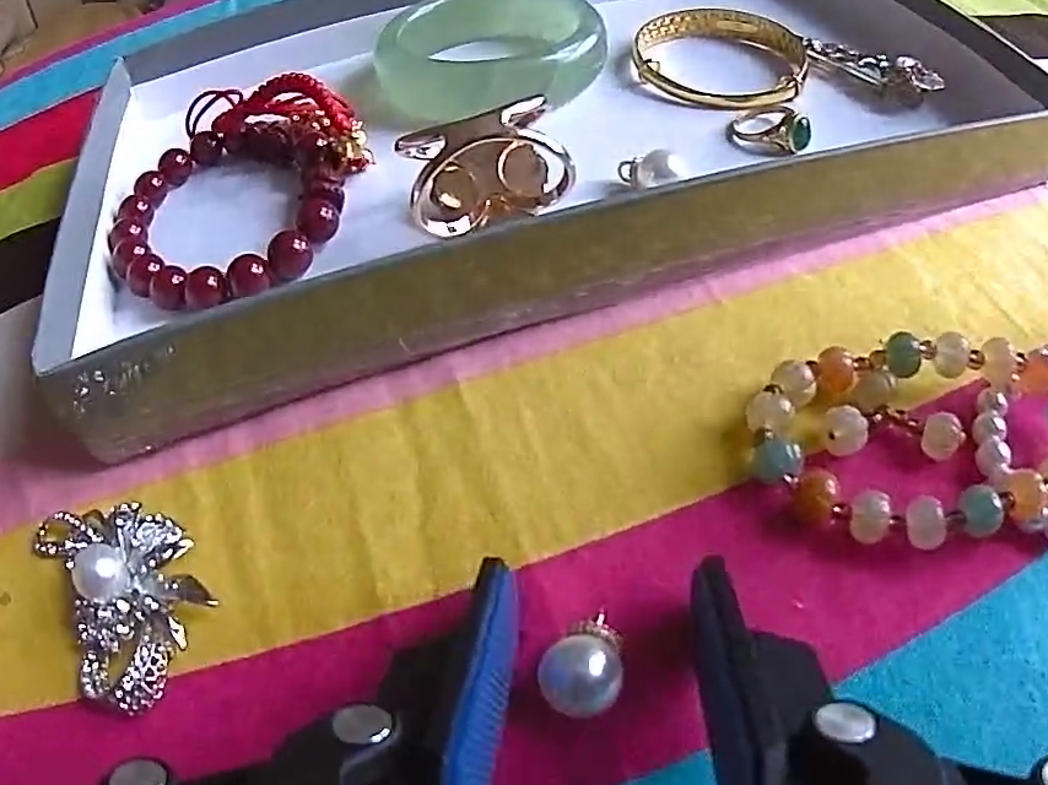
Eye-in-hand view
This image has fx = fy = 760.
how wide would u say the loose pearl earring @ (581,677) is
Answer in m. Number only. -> 0.015
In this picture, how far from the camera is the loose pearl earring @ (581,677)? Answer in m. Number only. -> 0.113
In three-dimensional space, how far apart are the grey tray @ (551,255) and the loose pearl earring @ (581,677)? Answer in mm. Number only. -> 84
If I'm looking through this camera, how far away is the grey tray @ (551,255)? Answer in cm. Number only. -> 15.4
